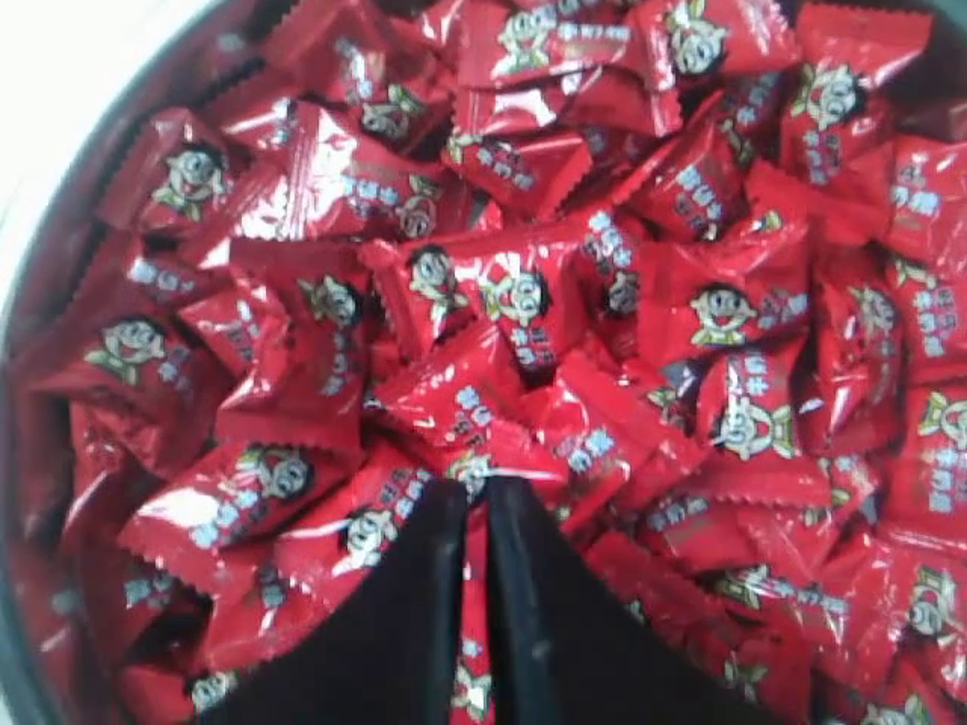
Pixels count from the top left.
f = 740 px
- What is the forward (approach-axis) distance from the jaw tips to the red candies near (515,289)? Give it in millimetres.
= 44
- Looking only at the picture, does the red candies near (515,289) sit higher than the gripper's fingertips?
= yes
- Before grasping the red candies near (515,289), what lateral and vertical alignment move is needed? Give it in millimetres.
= right: 8, up: 26
